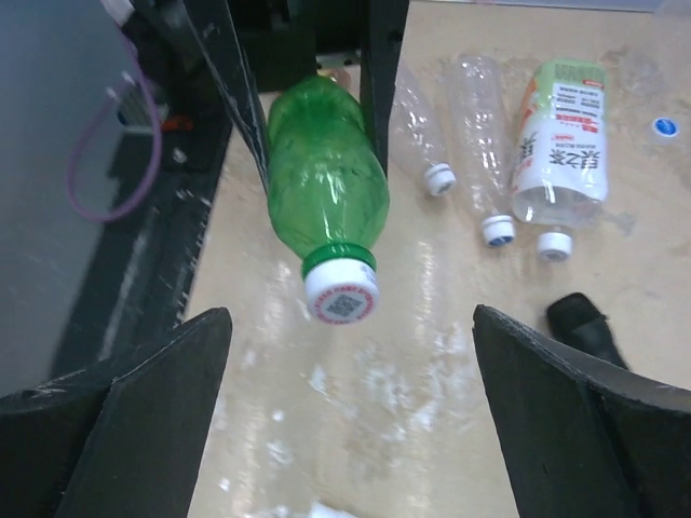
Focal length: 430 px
<question>quick one: gripper goes right, does it move away from the green bottle?</question>
<answer>Yes.</answer>
<question>To get the white cap at (x=341, y=290) to the green bottle, which way does it have to go in the frame: down or up?</question>
<answer>Up.</answer>
